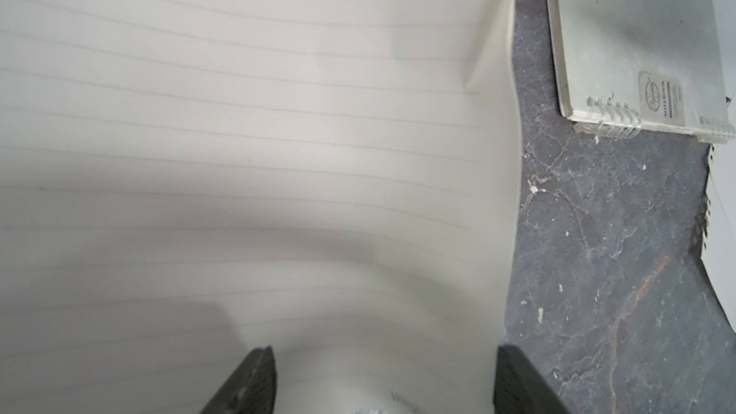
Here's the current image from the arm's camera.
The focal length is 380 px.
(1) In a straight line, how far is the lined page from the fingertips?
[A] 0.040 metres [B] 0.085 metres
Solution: [B]
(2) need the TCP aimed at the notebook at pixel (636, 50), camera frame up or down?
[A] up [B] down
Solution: [A]
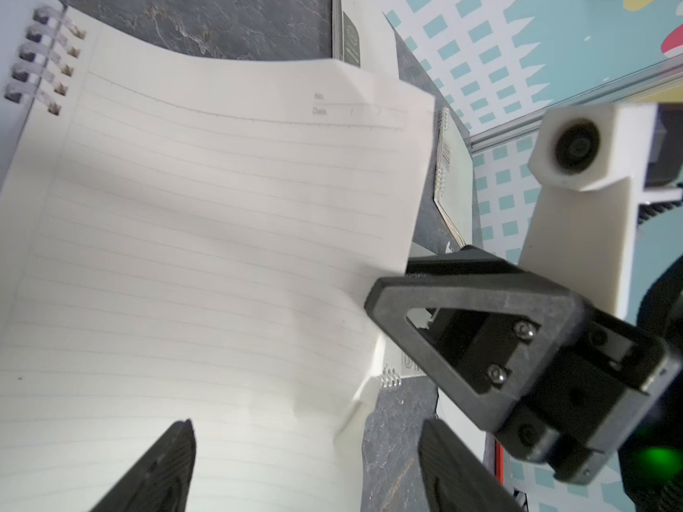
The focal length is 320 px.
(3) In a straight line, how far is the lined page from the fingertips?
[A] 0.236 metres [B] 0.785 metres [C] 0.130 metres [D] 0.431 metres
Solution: [C]
